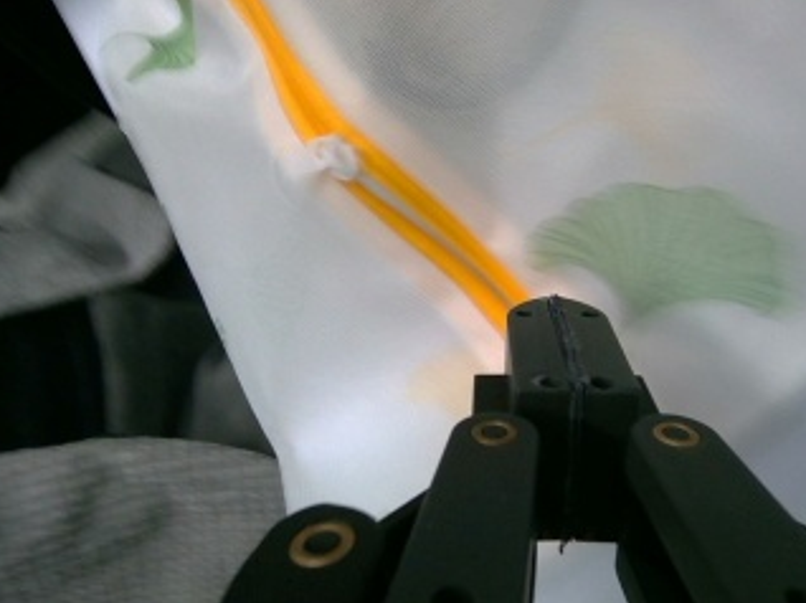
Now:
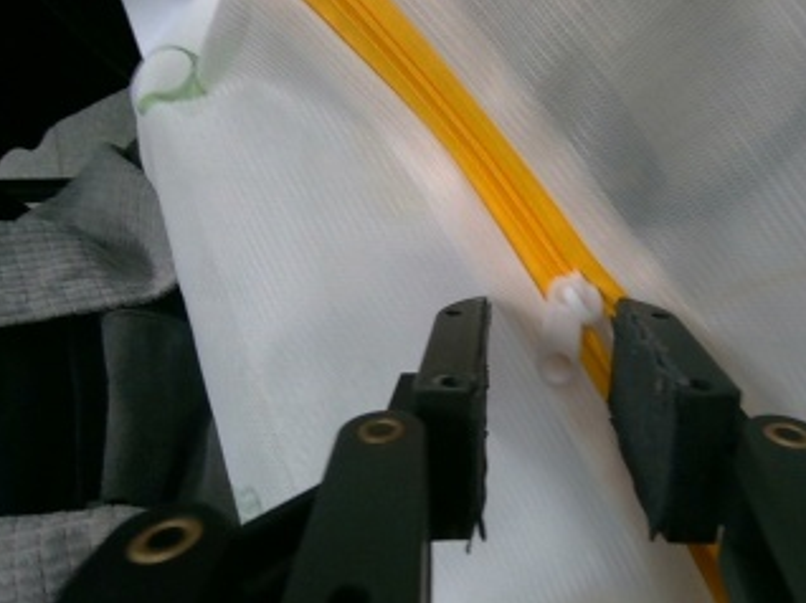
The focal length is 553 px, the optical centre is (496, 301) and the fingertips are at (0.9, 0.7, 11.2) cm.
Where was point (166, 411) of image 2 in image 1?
[156, 366]
